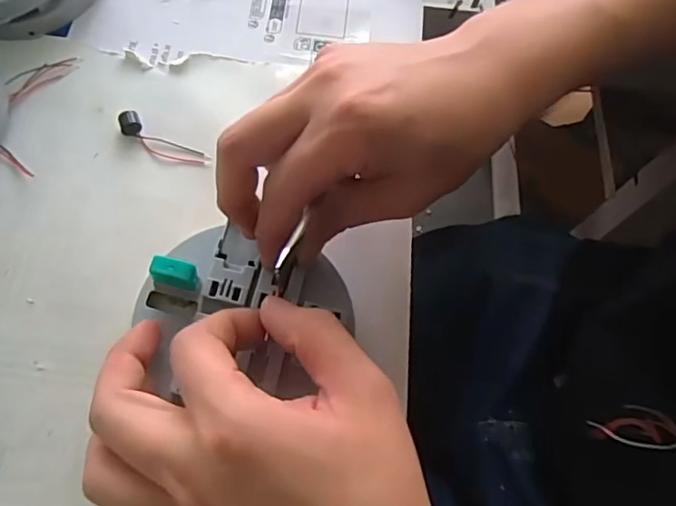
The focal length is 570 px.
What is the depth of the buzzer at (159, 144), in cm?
32.2
